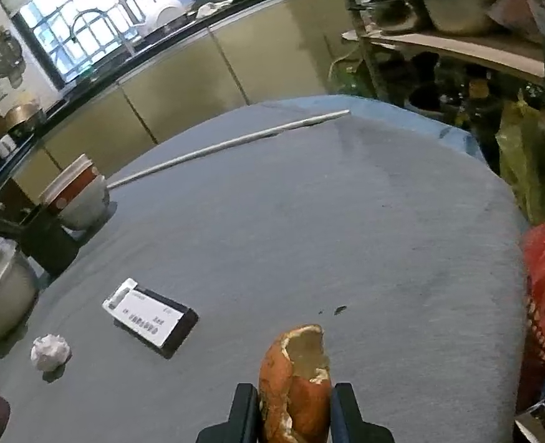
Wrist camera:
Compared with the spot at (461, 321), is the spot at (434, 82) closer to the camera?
no
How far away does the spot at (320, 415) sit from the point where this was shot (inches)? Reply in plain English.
That's 3.9 inches.
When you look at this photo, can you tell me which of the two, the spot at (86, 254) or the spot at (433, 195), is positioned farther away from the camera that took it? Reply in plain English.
The spot at (86, 254) is further.
